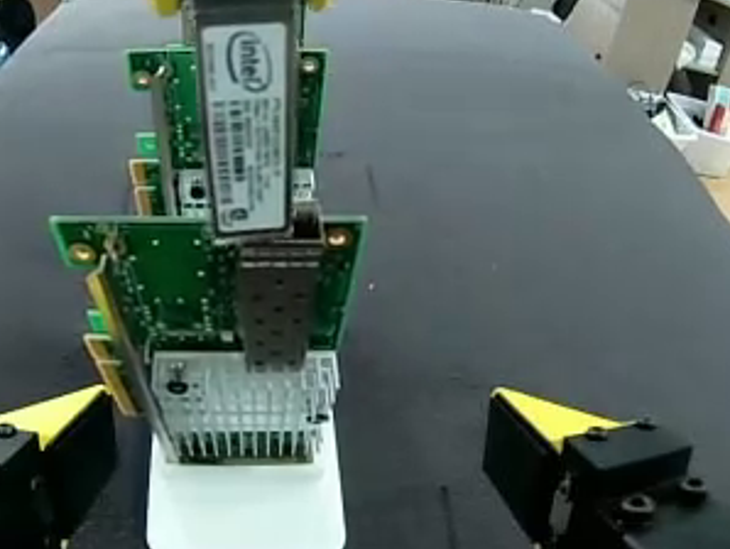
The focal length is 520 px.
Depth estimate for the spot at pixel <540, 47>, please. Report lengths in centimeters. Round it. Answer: approximately 57 cm
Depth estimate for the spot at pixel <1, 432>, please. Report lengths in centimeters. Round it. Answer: approximately 7 cm
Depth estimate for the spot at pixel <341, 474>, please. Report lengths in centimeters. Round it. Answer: approximately 22 cm
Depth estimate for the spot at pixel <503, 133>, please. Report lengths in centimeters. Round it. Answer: approximately 42 cm
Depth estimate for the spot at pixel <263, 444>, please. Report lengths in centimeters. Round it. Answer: approximately 18 cm
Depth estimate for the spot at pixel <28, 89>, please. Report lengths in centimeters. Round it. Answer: approximately 37 cm
